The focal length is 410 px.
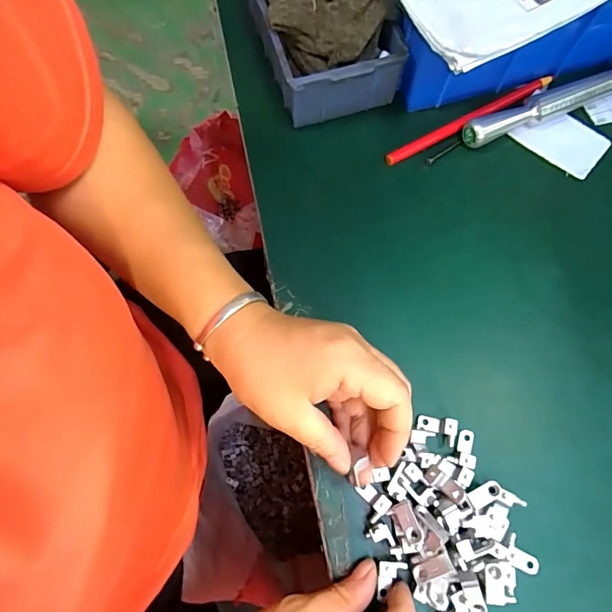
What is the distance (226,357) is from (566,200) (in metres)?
0.295

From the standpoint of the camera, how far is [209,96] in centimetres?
135.4

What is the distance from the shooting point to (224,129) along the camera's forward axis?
0.751 m

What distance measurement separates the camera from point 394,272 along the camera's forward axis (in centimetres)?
31.7

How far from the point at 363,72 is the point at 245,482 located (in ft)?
2.189

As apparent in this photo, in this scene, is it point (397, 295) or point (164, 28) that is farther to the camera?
point (164, 28)

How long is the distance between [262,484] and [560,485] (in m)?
0.561

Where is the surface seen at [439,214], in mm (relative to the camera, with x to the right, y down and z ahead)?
(106, -72, 324)

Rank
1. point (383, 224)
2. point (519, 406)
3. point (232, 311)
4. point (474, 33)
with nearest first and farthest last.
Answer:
point (232, 311) → point (474, 33) → point (519, 406) → point (383, 224)

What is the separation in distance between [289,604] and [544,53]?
1.421ft

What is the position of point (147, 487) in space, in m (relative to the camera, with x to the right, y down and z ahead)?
(-0.095, 0.108, 0.246)

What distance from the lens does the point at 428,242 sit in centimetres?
31.8

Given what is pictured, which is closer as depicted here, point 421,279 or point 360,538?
point 360,538

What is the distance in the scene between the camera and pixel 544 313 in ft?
0.986

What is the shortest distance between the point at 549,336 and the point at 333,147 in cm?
22.1

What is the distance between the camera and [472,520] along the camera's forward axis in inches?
9.42

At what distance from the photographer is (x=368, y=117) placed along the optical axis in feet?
1.159

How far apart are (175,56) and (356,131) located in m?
1.403

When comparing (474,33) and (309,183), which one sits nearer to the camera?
(474,33)

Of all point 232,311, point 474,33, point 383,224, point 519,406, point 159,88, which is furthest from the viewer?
point 159,88

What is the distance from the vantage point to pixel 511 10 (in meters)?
0.264

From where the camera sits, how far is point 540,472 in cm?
27.0

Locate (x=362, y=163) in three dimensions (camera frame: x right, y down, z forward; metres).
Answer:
(0.046, -0.117, 0.336)
